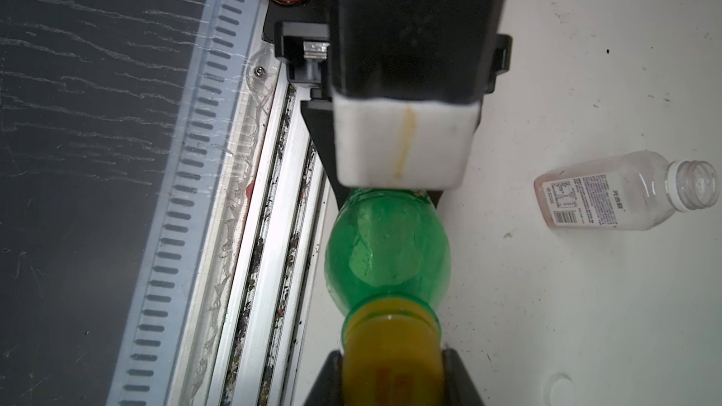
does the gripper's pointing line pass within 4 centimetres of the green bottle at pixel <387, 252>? yes
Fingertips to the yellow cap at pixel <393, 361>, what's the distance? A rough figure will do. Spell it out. two centimetres
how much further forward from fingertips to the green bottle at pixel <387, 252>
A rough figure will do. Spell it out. three centimetres
